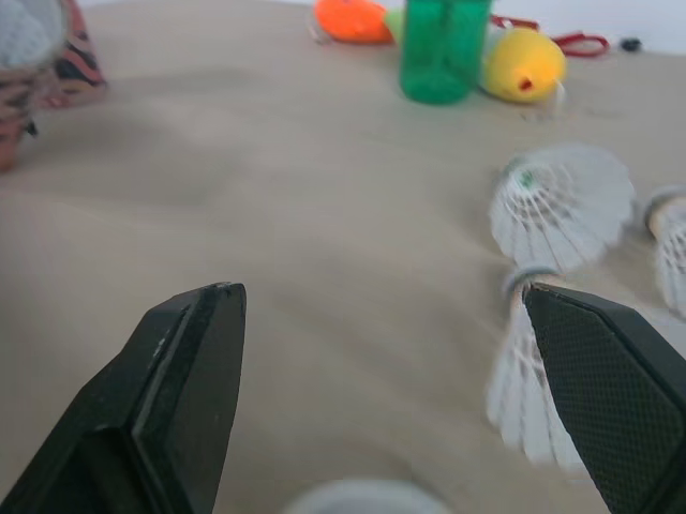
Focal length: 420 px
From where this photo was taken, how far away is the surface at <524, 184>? 21.1cm.
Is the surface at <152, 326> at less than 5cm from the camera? No.
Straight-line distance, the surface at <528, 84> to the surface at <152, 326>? 36.4cm.
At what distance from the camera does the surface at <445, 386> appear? 15.1cm.
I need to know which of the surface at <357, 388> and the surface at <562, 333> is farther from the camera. The surface at <357, 388>.
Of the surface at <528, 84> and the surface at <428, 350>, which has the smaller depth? The surface at <428, 350>.
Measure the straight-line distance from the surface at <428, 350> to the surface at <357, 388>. 3.3cm.
